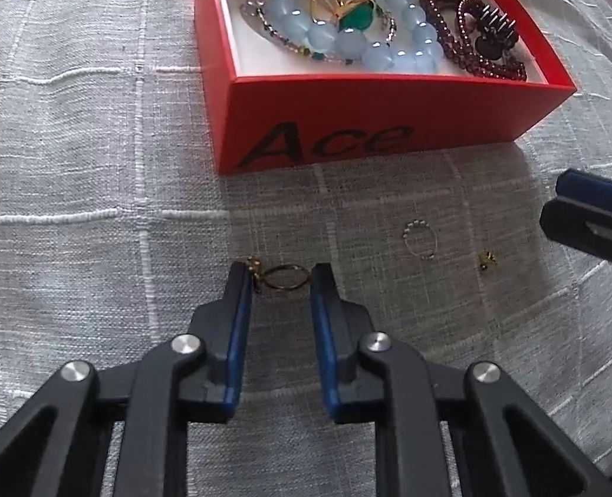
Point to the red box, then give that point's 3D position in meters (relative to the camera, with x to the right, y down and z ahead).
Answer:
(352, 119), at (0.016, -0.044, 0.118)

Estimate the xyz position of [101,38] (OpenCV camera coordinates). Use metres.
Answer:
(-0.099, -0.098, 0.133)

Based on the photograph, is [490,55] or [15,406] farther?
[490,55]

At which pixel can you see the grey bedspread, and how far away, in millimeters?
[0,108], 111 millimeters

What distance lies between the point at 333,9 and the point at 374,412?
132 millimetres

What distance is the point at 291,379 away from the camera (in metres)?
0.127

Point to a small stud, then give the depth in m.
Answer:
(487, 259), 0.163 m

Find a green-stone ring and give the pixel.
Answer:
[347,2]

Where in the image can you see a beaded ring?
(417, 239)

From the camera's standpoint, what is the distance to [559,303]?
169 mm

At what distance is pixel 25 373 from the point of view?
0.099 m

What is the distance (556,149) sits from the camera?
198 mm

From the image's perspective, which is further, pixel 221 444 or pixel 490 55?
pixel 490 55

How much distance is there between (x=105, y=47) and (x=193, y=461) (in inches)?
7.18

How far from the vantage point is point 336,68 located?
0.383ft

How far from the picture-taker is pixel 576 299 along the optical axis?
17.3 cm

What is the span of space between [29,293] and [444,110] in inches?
6.84

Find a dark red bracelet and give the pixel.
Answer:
(464, 40)

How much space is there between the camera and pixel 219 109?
0.350 ft

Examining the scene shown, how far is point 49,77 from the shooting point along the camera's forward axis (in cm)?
12.3

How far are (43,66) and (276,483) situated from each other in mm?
207

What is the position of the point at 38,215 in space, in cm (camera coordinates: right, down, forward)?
(-10.3, -0.8, 11.2)

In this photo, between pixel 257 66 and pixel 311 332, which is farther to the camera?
pixel 311 332
